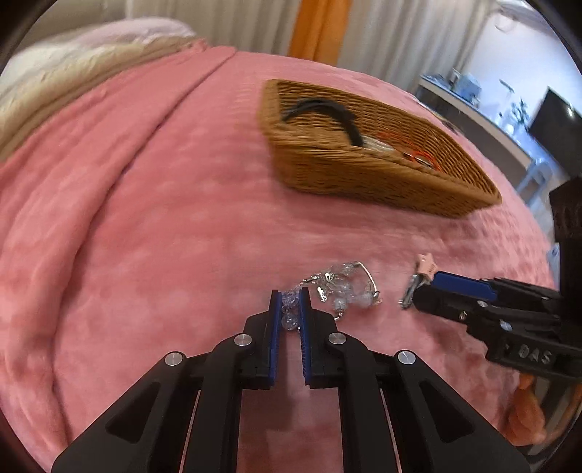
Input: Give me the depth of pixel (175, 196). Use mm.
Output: 153
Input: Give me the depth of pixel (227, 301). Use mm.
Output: 115
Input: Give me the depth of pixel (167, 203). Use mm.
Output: 147
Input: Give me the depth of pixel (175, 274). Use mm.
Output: 117
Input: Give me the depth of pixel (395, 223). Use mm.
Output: 186
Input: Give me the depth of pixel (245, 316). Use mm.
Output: 112
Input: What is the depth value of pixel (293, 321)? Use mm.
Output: 114
